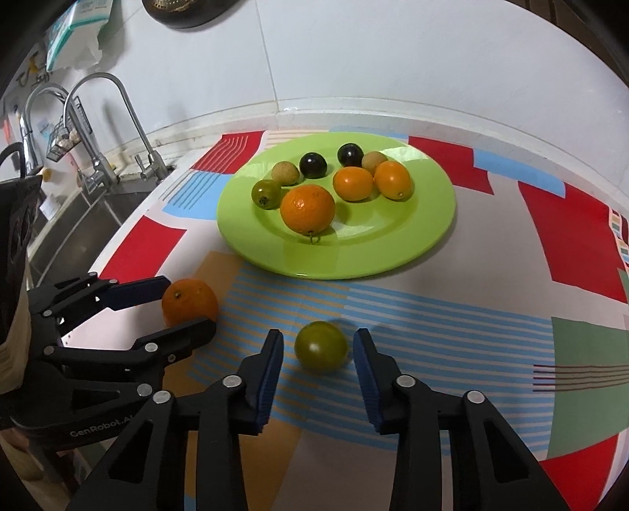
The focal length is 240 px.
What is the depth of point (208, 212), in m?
0.238
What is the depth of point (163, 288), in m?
0.157
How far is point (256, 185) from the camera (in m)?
0.205
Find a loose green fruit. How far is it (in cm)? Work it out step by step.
Position in the image: (321, 346)
Edge pixels: (321, 320), (321, 373)
Size in the image = 373 − 320 = 53 px
Actual size ≈ 2.8 cm
Distance = focal length × actual size ÷ size in the image = 240 × 2.8 ÷ 53 = 12.7 cm
